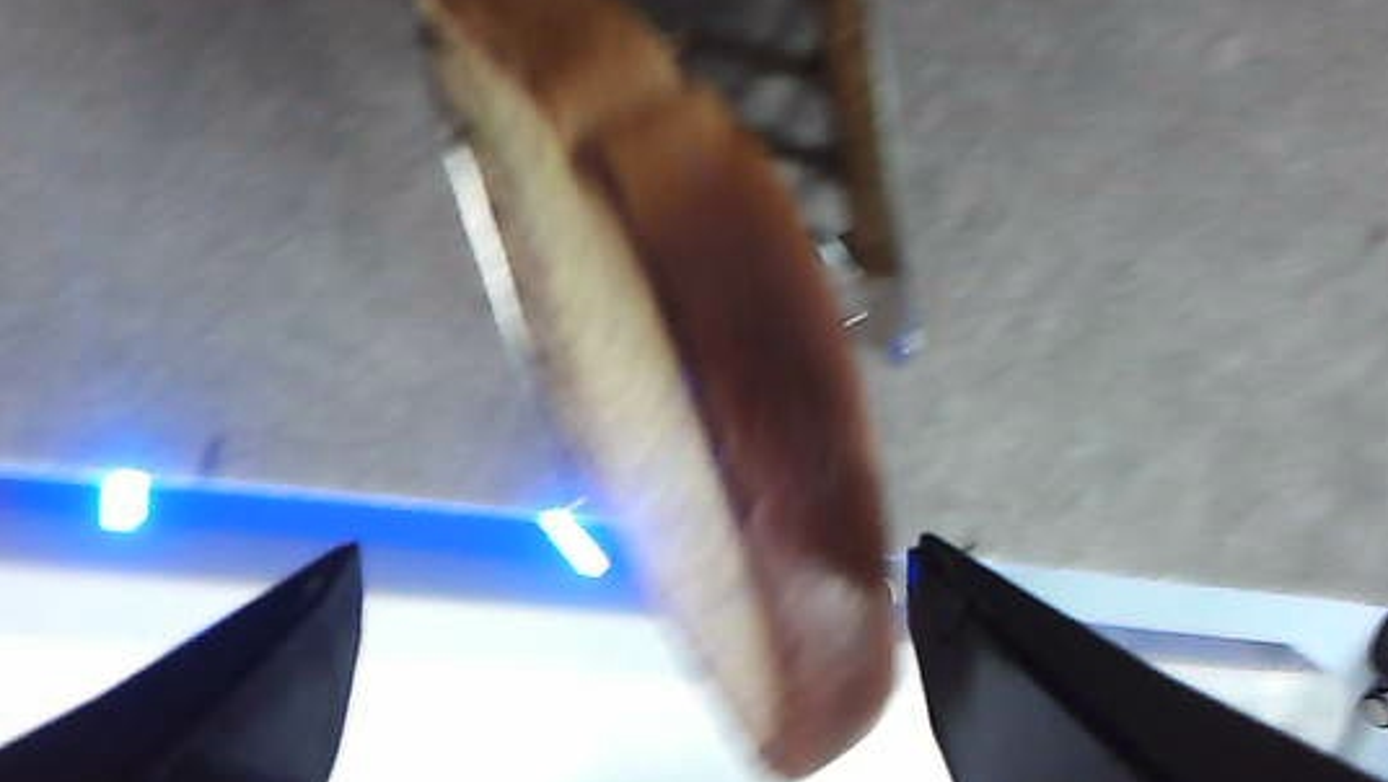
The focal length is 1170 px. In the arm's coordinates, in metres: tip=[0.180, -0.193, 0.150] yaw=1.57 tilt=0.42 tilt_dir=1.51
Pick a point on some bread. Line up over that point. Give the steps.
Bread: pixel (669, 340)
Where the gripper would land: (361, 254)
Gap right in the picture ≈ 0.013 m
Gap up in the picture ≈ 0.021 m, ignoring height (the point only appears below the landing spot because of the viewpoint)
Picture right, in the arm's axes = (cos(yaw), sin(yaw)) = (cos(1.57), sin(1.57)) = (0.001, 1.000)
Picture up, in the arm's axes = (-sin(yaw), cos(yaw)) = (-1.000, 0.001)
Move = gap right * picture right + gap up * picture up = 0.013 * (0.001, 1.000) + 0.021 * (-1.000, 0.001) = (-0.021, 0.013) m
Target = tip + move = (0.180, -0.193) + (-0.021, 0.013) = (0.159, -0.180) m
Distance to move = sqrt((-0.021)^2 + 0.013^2) = 0.025 m
Already lined up (within 0.02 m)? 0.025 >= 0.02, so no
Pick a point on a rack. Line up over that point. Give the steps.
Rack: pixel (842, 107)
Where the gripper would land: (361, 254)
Gap right in the picture ≈ 0.113 m
Gap up in the picture ≈ 0.021 m
Picture right, in the arm's axes = (cos(yaw), sin(yaw)) = (cos(1.57), sin(1.57)) = (0.001, 1.000)
Picture up, in the arm's axes = (-sin(yaw), cos(yaw)) = (-1.000, 0.001)
Move = gap right * picture right + gap up * picture up = 0.113 * (0.001, 1.000) + 0.021 * (-1.000, 0.001) = (-0.021, 0.113) m
Target = tip + move = (0.180, -0.193) + (-0.021, 0.113) = (0.159, -0.080) m
Distance to move = sqrt((-0.021)^2 + 0.113^2) = 0.115 m
Already lined up (within 0.02 m)? 0.115 >= 0.02, so no
